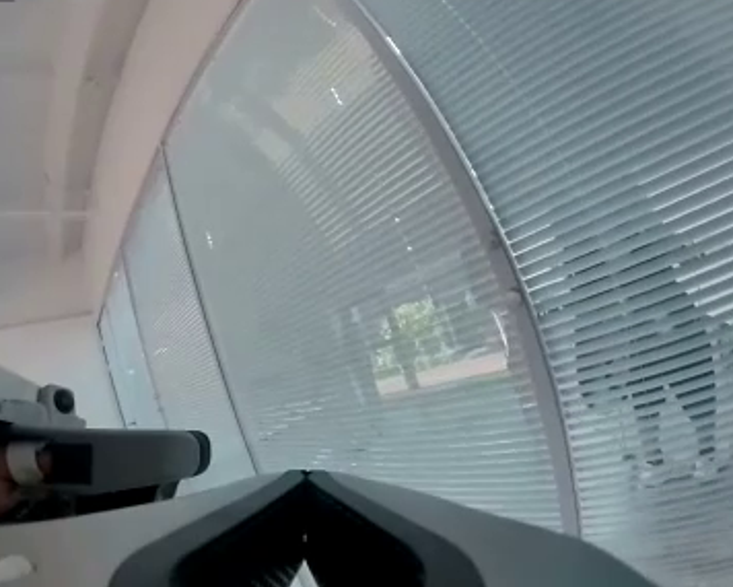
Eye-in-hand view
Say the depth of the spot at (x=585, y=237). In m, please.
Maybe 0.464m.
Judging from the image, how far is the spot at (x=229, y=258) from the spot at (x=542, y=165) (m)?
Looks like 0.937m.
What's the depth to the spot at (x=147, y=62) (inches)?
54.1in from the camera.
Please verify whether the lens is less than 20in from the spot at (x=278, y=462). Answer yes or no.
No.
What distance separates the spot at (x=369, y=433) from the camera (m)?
I'd estimate 0.750m.
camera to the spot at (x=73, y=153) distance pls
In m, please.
Close to 1.837m.
